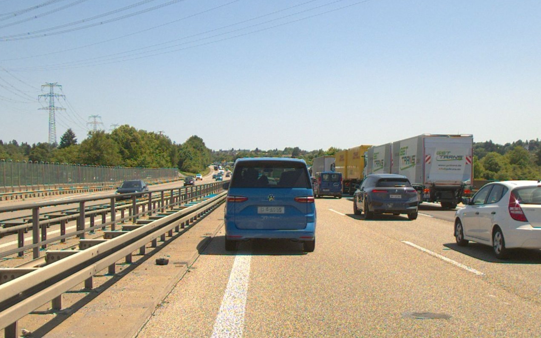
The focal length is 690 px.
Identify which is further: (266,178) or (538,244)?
(266,178)

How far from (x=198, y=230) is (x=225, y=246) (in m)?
3.49

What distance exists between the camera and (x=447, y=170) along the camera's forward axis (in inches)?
1359

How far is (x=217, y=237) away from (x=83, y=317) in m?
10.6

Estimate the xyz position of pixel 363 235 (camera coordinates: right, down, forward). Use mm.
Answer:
(2546, 1715, 18631)

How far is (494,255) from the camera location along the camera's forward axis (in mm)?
13777

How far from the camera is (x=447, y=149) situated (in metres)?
34.5

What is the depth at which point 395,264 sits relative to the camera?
12105mm

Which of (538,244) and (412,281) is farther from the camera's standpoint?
(538,244)

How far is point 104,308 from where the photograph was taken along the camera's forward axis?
7422 millimetres

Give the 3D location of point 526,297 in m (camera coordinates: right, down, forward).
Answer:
(3.30, 1.59, 8.85)

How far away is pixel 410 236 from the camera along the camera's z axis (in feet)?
60.5

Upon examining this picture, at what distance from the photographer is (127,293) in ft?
27.4

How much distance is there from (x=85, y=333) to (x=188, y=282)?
3691 mm

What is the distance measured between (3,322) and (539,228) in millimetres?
10428

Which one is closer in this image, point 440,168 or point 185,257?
point 185,257

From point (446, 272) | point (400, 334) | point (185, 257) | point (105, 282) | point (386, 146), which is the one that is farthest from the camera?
point (386, 146)

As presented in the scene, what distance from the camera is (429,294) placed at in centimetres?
900

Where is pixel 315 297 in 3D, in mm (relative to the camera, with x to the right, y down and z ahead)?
(559, 1542, 8607)

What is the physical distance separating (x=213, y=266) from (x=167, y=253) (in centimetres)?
160

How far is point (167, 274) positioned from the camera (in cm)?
1019

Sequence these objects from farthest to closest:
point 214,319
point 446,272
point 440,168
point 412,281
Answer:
point 440,168, point 446,272, point 412,281, point 214,319

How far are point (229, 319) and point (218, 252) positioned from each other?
6494 millimetres
